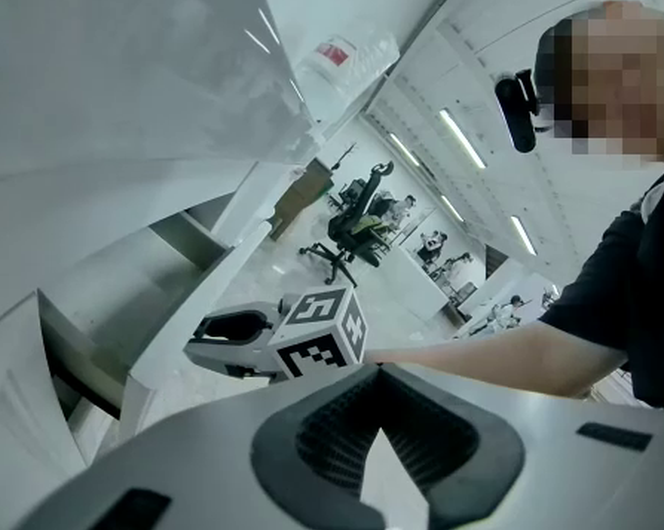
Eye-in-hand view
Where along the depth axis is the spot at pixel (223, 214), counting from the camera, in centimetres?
Approximately 36.8 cm
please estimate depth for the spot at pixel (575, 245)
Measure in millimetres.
Approximately 2589 mm
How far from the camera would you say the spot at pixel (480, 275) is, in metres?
Approximately 4.835 m
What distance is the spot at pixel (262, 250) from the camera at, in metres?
Approximately 1.730 m
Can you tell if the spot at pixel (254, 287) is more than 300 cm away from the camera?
Nope
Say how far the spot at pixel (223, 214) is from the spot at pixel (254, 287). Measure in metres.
Approximately 1.030 m
